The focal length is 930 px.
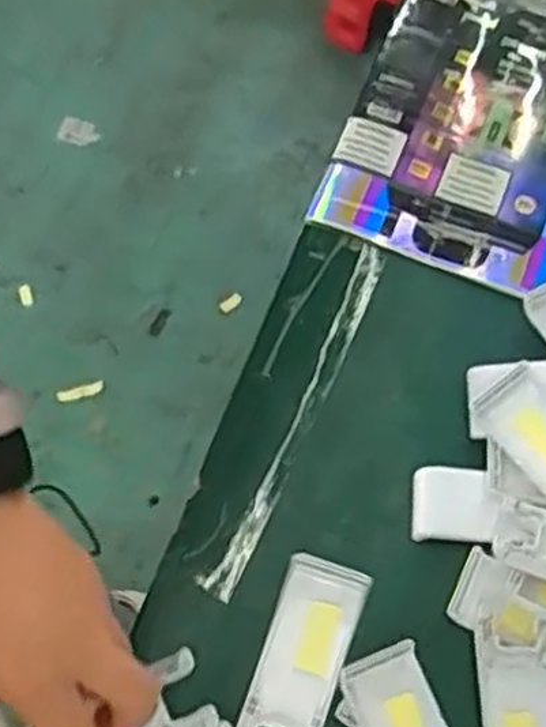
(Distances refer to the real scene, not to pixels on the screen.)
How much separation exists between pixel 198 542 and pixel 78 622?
3.91 inches

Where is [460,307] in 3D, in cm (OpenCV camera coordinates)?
(11.0, -3.2, 54.5)

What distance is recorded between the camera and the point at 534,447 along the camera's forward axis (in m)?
0.479

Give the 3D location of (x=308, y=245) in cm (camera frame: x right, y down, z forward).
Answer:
(2.2, -6.8, 56.1)

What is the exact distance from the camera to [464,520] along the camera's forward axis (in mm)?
472

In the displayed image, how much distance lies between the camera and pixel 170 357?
1369 millimetres

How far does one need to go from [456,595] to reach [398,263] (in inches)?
8.05

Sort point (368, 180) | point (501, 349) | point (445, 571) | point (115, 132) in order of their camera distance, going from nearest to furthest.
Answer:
1. point (445, 571)
2. point (501, 349)
3. point (368, 180)
4. point (115, 132)

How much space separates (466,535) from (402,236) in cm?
19.3

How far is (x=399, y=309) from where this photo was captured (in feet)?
1.781

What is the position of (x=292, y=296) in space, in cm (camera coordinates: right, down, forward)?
(1.2, -3.8, 54.8)

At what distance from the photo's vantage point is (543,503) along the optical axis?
0.466 meters

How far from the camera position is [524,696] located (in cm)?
42.8

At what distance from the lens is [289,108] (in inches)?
64.50

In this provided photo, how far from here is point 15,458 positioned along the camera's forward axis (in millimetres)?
376

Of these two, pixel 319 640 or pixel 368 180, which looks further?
pixel 368 180

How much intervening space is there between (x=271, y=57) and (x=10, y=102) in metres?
0.456

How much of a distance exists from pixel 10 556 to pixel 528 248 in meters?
0.355

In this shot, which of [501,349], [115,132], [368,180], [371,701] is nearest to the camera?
[371,701]

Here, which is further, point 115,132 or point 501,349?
point 115,132

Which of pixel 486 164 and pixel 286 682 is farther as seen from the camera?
pixel 486 164

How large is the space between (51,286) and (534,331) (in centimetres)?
97.4

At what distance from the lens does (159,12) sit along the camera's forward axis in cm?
185.3
